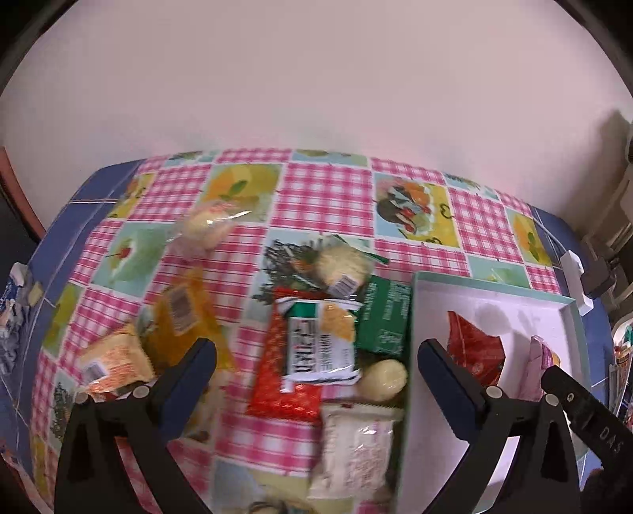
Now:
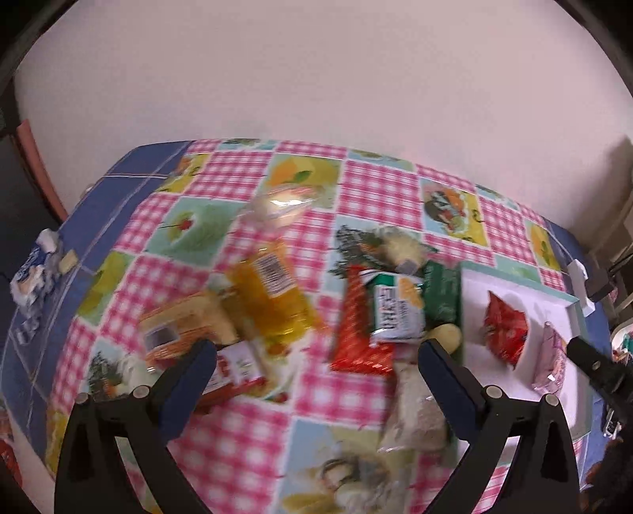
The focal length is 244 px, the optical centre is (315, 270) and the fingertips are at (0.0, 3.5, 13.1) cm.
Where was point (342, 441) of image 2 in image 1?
[266, 486]
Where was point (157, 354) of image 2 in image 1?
[96, 387]
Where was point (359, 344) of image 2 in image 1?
[275, 386]
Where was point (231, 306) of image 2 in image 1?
[152, 341]
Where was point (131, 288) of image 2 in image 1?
[80, 321]
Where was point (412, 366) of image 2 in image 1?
[343, 410]
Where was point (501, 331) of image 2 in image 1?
[466, 364]
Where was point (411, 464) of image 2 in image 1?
[348, 512]
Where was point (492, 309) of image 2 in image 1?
[454, 334]
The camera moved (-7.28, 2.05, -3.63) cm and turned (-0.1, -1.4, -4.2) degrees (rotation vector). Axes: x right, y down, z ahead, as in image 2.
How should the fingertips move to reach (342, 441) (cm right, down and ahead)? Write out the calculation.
Match in image 1: (266, 486)
Lens distortion: too large to triangulate
Depth by eye ≈ 17.4 cm
Right of the camera ≈ 2.4 cm
Down from the camera ≈ 15.0 cm
From the fingertips = (right, down, depth) − fingertips = (2.4, 15.0, 17.4) − (0.0, 3.5, 13.1) = (2.4, 11.5, 4.3) cm
Between the fingers? no
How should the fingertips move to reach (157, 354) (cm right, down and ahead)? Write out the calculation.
Match in image 1: (96, 387)
Lens distortion: too large to triangulate
Depth by eye ≈ 18.1 cm
Right of the camera ≈ -14.6 cm
Down from the camera ≈ 7.7 cm
From the fingertips = (right, down, depth) − fingertips = (-14.6, 7.7, 18.1) − (0.0, 3.5, 13.1) = (-14.6, 4.2, 5.0) cm
Between the fingers? no
